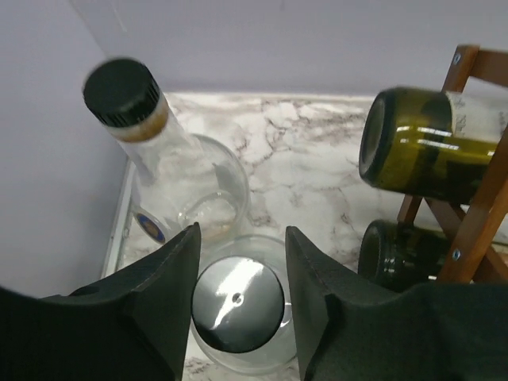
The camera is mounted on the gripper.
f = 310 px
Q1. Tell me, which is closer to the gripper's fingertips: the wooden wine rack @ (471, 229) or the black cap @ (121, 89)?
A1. the black cap

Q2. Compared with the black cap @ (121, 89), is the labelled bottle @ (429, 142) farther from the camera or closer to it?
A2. farther

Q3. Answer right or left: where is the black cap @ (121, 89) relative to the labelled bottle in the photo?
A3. left

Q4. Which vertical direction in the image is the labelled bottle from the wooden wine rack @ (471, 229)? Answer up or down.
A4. up

